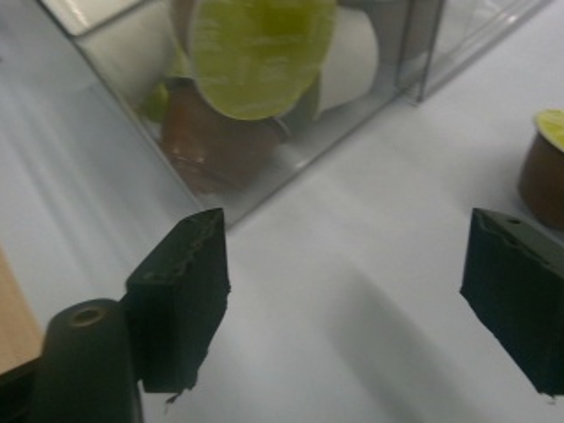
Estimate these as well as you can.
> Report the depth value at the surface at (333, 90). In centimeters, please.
15.7 cm.
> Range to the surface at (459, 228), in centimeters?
15.3 cm.
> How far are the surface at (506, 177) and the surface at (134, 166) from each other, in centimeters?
17.5 cm.
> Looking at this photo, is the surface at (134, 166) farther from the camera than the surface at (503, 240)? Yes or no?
Yes.
